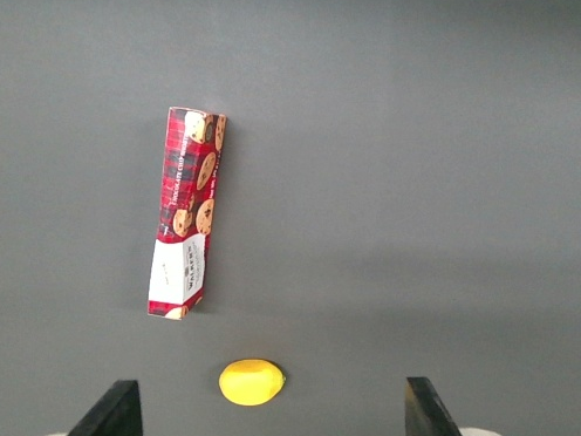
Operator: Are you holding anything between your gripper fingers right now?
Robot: No, there is nothing between my gripper fingers.
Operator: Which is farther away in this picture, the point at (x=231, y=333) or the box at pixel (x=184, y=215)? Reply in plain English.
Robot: The point at (x=231, y=333) lies farther out.
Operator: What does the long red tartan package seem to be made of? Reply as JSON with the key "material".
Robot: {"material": "cardboard"}
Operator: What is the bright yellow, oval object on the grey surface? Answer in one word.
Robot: Lemon
